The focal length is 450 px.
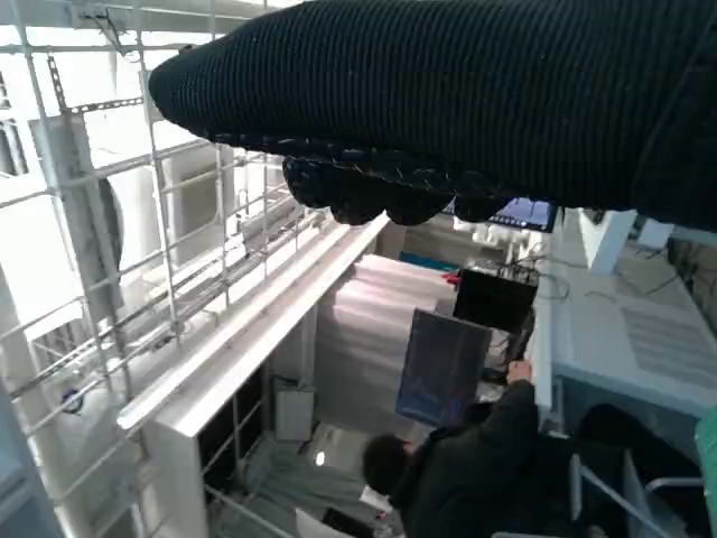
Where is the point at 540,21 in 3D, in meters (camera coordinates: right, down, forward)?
(0.023, -0.031, 0.057)

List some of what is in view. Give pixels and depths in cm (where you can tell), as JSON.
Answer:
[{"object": "seated person", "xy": [471, 460], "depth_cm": 108.9}, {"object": "monitor", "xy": [443, 368]}]

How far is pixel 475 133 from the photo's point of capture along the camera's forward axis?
6.2 centimetres

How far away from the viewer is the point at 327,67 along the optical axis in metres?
0.067

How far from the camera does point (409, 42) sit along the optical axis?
0.062m

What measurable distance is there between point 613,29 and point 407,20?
26mm

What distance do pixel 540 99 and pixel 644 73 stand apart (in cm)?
1.1

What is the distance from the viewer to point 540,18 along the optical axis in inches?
2.25

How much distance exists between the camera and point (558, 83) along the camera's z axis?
0.185 feet

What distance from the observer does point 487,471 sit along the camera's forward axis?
105.4 centimetres

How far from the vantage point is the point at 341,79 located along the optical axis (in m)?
0.066

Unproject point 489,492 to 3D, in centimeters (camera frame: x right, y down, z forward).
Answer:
(30.5, 52.2, 104.0)

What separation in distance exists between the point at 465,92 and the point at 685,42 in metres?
0.024

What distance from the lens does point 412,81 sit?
0.206 feet
